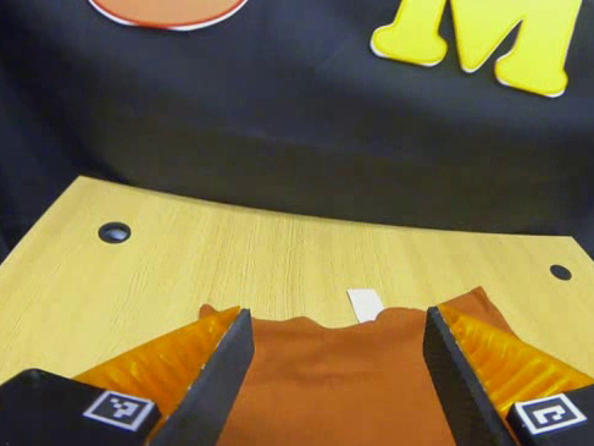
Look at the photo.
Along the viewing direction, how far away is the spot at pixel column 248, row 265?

56.3 centimetres

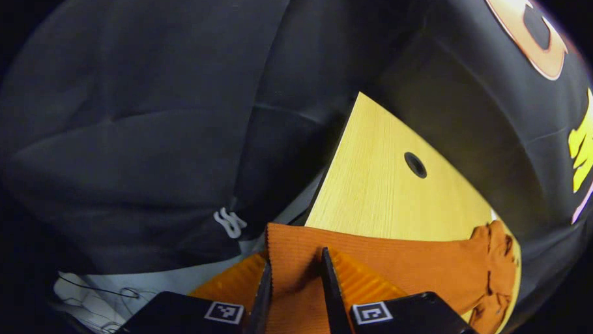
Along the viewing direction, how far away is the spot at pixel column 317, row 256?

13.1 centimetres

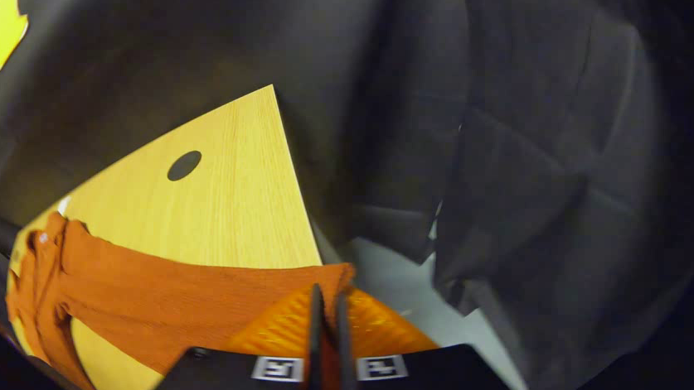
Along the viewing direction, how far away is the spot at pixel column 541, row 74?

26.5 centimetres

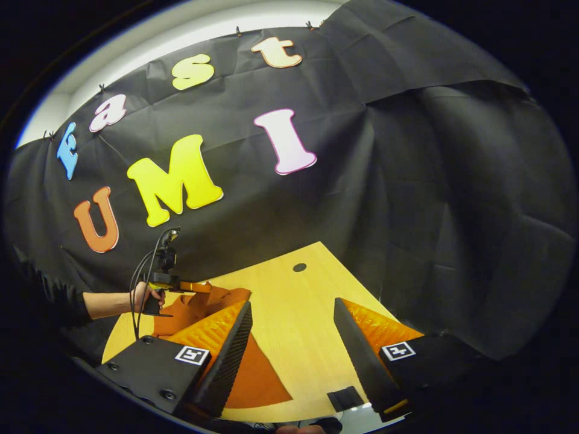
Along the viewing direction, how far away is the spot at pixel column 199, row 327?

9.8 centimetres

